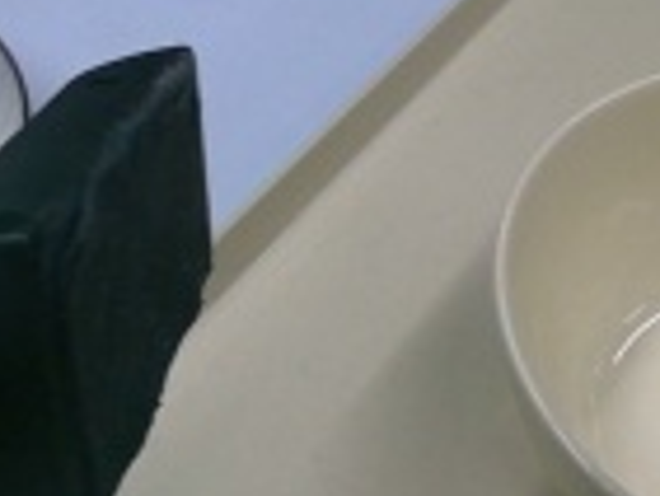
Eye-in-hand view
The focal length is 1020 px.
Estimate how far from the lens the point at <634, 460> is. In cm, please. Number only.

23

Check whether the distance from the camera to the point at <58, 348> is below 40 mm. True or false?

False.

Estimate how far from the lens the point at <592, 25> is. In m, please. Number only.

0.33

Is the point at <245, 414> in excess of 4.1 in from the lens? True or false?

True.

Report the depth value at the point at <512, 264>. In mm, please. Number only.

191

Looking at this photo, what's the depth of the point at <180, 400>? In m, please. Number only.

0.25

